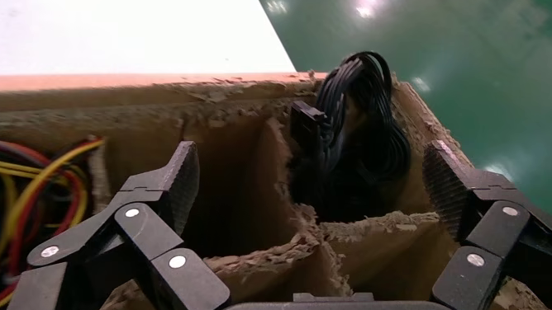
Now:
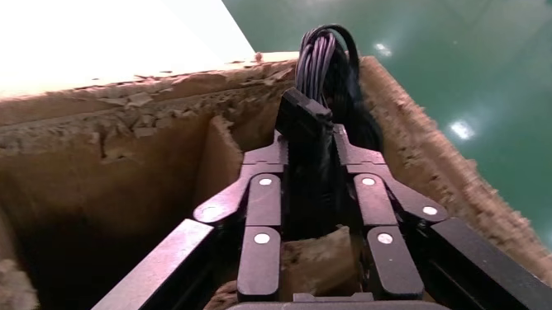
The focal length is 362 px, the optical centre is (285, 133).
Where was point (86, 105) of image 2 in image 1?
[178, 97]
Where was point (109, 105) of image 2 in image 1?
[194, 99]
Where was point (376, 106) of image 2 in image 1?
[407, 125]
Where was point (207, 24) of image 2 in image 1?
[257, 45]
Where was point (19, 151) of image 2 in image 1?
[127, 126]
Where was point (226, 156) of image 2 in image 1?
[276, 150]
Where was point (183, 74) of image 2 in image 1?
[252, 81]
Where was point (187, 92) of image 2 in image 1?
[253, 96]
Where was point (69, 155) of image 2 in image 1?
[158, 135]
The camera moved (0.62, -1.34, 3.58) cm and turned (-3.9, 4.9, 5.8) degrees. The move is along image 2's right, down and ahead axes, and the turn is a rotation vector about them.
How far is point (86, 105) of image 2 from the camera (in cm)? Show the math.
Same point in image 1: (178, 97)
Lens distortion: small
Corrected for the turn = (178, 97) rotated by (3.9, -4.9, -5.8) degrees = (138, 84)
Shift in x = 138 - 86 = 52 px
Pixels from centre = 138 - 285 = -147 px
Depth = (focal length · move right - pixels from centre · move ahead) / shift = (362 · 0.62 - (-147) · 3.58) / 52 = (224.44 - (-526.26)) / 52 = 750.7 / 52 = 14.4 cm
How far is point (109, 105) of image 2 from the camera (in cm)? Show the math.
Same point in image 1: (194, 99)
Lens distortion: small
Corrected for the turn = (194, 99) rotated by (3.9, -4.9, -5.8) degrees = (155, 84)
Shift in x = 155 - 109 = 46 px
Pixels from centre = 155 - 285 = -130 px
Depth = (focal length · move right - pixels from centre · move ahead) / shift = (362 · 0.62 - (-130) · 3.58) / 46 = (224.44 - (-465.4)) / 46 = 689.84 / 46 = 15.0 cm
